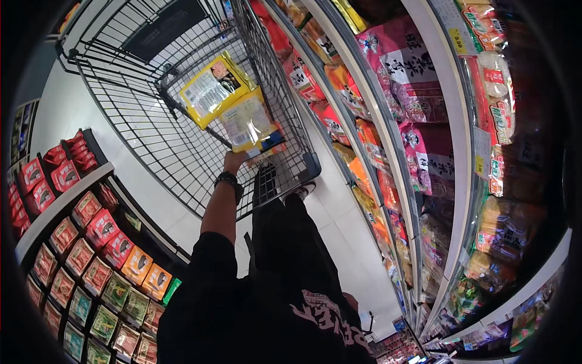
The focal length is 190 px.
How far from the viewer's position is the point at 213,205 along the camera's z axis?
35.9 cm

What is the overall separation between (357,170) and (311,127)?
0.411 metres

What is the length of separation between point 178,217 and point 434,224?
182.6 cm

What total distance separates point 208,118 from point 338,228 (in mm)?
1266

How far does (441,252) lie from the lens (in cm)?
50.1

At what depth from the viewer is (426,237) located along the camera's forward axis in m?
0.591

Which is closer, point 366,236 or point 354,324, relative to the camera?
point 354,324

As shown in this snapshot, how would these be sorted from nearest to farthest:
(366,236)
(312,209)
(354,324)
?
1. (354,324)
2. (312,209)
3. (366,236)

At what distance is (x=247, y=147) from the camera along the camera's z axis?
629mm

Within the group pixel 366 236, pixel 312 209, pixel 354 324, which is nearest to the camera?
pixel 354 324

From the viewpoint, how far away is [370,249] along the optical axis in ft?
5.863

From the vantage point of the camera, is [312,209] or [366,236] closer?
[312,209]

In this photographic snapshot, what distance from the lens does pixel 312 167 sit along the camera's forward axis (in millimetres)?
473

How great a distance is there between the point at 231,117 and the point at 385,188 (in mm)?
717

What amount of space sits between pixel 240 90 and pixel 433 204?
0.819 m

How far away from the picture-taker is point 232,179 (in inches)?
18.76

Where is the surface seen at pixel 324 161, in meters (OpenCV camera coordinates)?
(0.223, -0.136, 1.285)

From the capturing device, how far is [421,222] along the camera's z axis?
60.1 centimetres

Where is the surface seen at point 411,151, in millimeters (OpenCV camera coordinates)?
(334, -83, 443)

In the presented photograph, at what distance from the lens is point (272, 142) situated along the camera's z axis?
24.64 inches

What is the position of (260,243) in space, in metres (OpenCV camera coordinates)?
(-0.094, 0.181, 0.521)

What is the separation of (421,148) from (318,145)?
33.28 inches
